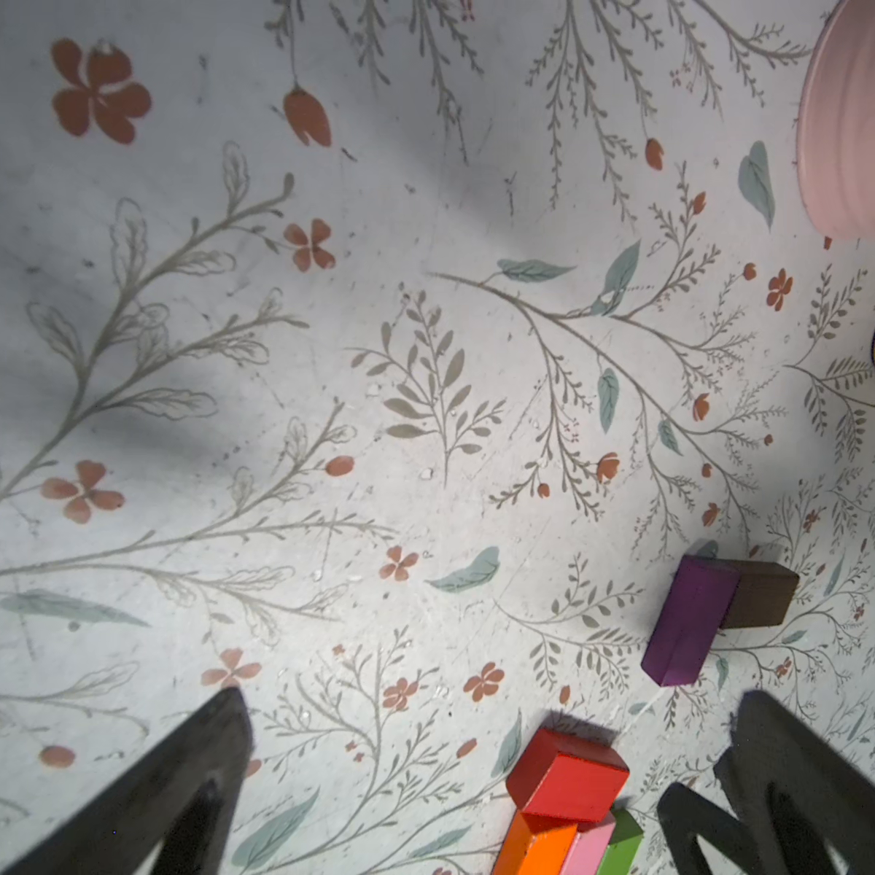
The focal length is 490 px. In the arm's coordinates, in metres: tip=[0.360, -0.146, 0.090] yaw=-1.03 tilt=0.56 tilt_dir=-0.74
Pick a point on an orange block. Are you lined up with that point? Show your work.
Orange block: pixel (537, 843)
Spot straight below the gripper: (377, 544)
Error right in the image ≈ 0.057 m
Error up in the image ≈ -0.152 m
Image right, in the arm's axes = (cos(yaw), sin(yaw)) = (cos(-1.03), sin(-1.03)) = (0.515, -0.857)
Image up, in the arm's axes = (-sin(yaw), cos(yaw)) = (0.857, 0.515)
Move = error right × image right + error up × image up = 0.057 × (0.515, -0.857) + (-0.152) × (0.857, 0.515) = (-0.101, -0.127) m
Goal = tip + move = (0.360, -0.146) + (-0.101, -0.127) = (0.259, -0.273) m
Distance to move = √((-0.101)² + (-0.127)²) = 0.162 m
Lined up (within 0.02 m)? 0.162 ≥ 0.02, so no
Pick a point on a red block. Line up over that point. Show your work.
Red block: pixel (566, 779)
Spot straight below the gripper: (377, 544)
Error right in the image ≈ 0.071 m
Error up in the image ≈ -0.123 m
Image right, in the arm's axes = (cos(yaw), sin(yaw)) = (cos(-1.03), sin(-1.03)) = (0.515, -0.857)
Image up, in the arm's axes = (-sin(yaw), cos(yaw)) = (0.857, 0.515)
Move = error right × image right + error up × image up = 0.071 × (0.515, -0.857) + (-0.123) × (0.857, 0.515) = (-0.069, -0.124) m
Goal = tip + move = (0.360, -0.146) + (-0.069, -0.124) = (0.291, -0.270) m
Distance to move = √((-0.069)² + (-0.124)²) = 0.142 m
Lined up to begin with (within 0.02 m)? 0.142 ≥ 0.02, so no
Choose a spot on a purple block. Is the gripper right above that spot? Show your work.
Purple block: pixel (703, 585)
Spot straight below the gripper: (377, 544)
Error right in the image ≈ 0.143 m
Error up in the image ≈ -0.053 m
Image right, in the arm's axes = (cos(yaw), sin(yaw)) = (cos(-1.03), sin(-1.03)) = (0.515, -0.857)
Image up, in the arm's axes = (-sin(yaw), cos(yaw)) = (0.857, 0.515)
Move = error right × image right + error up × image up = 0.143 × (0.515, -0.857) + (-0.053) × (0.857, 0.515) = (0.028, -0.150) m
Goal = tip + move = (0.360, -0.146) + (0.028, -0.150) = (0.388, -0.296) m
Distance to move = √(0.028² + (-0.150)²) = 0.153 m
Lined up (within 0.02 m)? 0.153 ≥ 0.02, so no
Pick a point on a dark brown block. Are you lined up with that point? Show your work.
Dark brown block: pixel (766, 588)
Spot straight below the gripper: (377, 544)
Error right in the image ≈ 0.194 m
Error up in the image ≈ -0.071 m
Image right, in the arm's axes = (cos(yaw), sin(yaw)) = (cos(-1.03), sin(-1.03)) = (0.515, -0.857)
Image up, in the arm's axes = (-sin(yaw), cos(yaw)) = (0.857, 0.515)
Move = error right × image right + error up × image up = 0.194 × (0.515, -0.857) + (-0.071) × (0.857, 0.515) = (0.039, -0.203) m
Goal = tip + move = (0.360, -0.146) + (0.039, -0.203) = (0.399, -0.349) m
Distance to move = √(0.039² + (-0.203)²) = 0.207 m
Lined up (within 0.02 m)? 0.207 ≥ 0.02, so no
